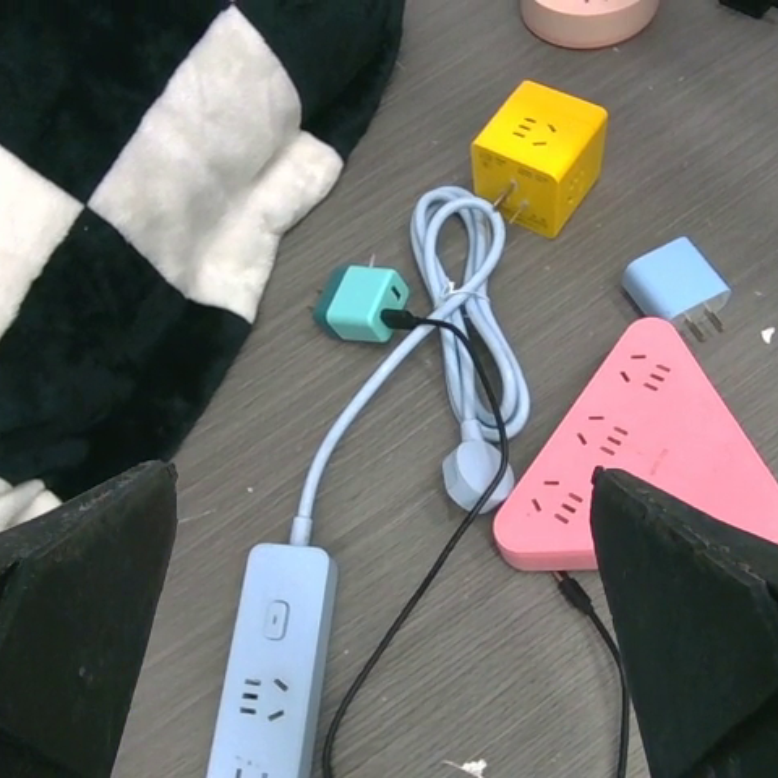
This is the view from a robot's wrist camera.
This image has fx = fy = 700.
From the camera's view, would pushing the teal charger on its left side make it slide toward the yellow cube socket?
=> yes
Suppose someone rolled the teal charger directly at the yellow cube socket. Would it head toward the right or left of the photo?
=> right
